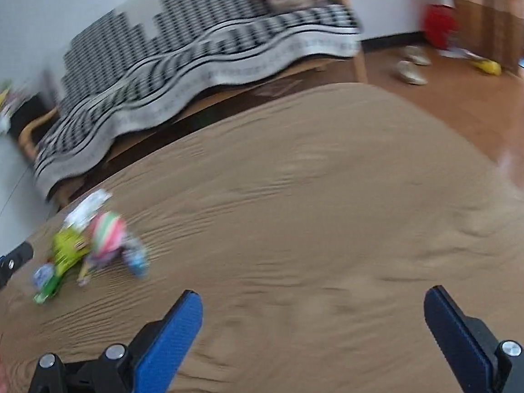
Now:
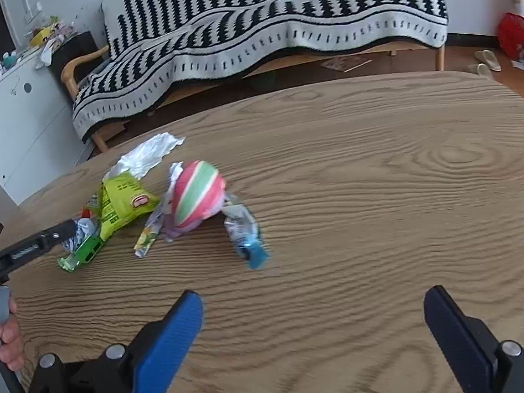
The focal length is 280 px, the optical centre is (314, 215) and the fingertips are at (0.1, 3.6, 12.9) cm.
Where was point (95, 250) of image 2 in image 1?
[57, 286]
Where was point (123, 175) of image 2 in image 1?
[69, 228]
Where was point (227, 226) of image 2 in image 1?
[125, 255]
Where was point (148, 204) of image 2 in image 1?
[88, 247]
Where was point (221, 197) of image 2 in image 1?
[119, 236]
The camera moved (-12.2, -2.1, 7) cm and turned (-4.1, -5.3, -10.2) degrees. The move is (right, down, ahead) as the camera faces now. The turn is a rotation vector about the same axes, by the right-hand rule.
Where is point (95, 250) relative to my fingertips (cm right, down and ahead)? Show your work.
In image 1: (57, 286)
Lens distortion: too large to triangulate
Estimated depth ≈ 23.9 cm
Right of the camera ≈ -24.4 cm
Down from the camera ≈ 3.8 cm
From the fingertips = (right, down, depth) − fingertips = (-24.4, 3.8, 23.9) − (0.1, 3.6, 12.9) = (-24.5, 0.2, 11.0) cm
Between the fingers? no
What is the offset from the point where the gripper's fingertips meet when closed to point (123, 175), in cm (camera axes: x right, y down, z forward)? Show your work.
In image 1: (69, 228)
Lens distortion: too large to triangulate
Estimated depth ≈ 26.2 cm
Right of the camera ≈ -21.7 cm
Down from the camera ≈ -4.6 cm
From the fingertips = (right, down, depth) − fingertips = (-21.7, -4.6, 26.2) − (0.1, 3.6, 12.9) = (-21.8, -8.2, 13.3) cm
Between the fingers? no
